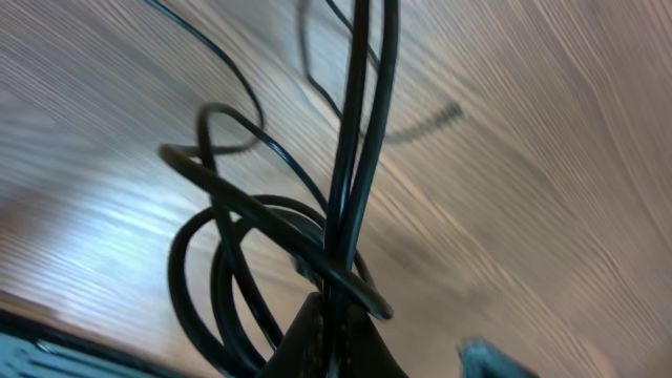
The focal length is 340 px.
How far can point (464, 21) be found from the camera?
332 millimetres

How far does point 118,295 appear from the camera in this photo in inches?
14.42

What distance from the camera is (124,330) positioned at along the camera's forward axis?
1.266ft

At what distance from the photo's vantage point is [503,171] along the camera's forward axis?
0.42 meters

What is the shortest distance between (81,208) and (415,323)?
1.422ft

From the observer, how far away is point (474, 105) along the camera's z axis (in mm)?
371

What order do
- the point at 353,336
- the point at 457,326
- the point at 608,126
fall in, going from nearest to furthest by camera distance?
the point at 353,336, the point at 608,126, the point at 457,326

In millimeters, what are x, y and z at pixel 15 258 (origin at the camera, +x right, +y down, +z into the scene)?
(-310, 67, 326)

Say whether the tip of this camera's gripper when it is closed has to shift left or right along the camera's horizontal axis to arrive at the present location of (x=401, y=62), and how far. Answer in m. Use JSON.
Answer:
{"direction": "right", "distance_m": 0.064}

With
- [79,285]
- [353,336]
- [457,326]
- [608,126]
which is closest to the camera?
[353,336]

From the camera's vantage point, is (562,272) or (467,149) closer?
(467,149)

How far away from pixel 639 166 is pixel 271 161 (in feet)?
1.65

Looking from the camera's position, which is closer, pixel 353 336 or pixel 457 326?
pixel 353 336

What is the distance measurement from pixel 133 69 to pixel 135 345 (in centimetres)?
31.4

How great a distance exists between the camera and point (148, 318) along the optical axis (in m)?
0.39

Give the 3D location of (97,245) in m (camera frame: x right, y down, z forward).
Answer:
(-0.240, 0.056, 0.339)

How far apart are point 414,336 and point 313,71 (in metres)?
0.40

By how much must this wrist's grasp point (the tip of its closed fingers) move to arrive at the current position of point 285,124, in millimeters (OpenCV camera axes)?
(-50, -97, 237)

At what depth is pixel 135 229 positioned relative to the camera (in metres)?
0.34

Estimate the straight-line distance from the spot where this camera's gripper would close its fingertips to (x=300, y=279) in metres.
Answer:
0.33

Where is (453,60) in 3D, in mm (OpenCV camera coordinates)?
(118, -131, 346)

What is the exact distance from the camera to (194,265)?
1.222 ft

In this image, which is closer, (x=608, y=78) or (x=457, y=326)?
(x=608, y=78)

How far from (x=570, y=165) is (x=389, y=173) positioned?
0.25 meters

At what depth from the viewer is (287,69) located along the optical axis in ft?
1.02

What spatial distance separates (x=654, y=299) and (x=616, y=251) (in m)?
0.19

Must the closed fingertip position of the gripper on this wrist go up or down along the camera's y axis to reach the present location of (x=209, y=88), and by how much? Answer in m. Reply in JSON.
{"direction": "up", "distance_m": 0.124}
